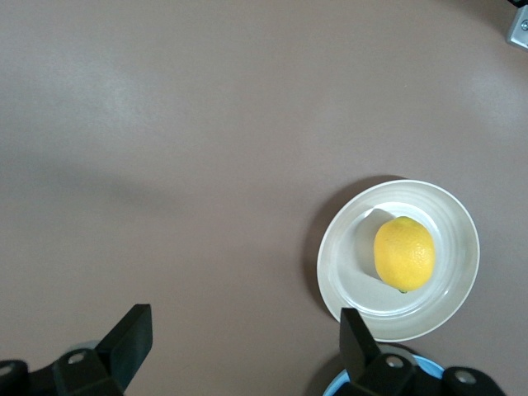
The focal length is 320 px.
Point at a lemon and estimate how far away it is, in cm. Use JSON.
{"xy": [403, 253], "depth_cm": 33.0}
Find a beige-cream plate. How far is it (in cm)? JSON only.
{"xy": [450, 223], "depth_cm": 38.0}
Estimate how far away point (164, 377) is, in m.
0.394
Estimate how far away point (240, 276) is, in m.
0.382
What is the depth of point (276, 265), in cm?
38.4
